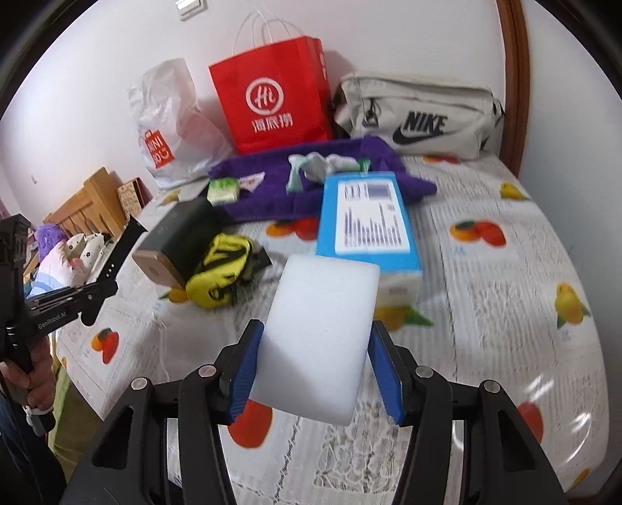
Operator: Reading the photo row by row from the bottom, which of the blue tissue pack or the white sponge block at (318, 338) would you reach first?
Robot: the white sponge block
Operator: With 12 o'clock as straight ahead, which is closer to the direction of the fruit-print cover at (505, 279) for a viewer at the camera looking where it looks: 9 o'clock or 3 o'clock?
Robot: 3 o'clock
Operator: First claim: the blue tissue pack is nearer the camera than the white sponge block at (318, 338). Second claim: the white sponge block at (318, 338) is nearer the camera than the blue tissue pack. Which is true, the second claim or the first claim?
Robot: the second claim
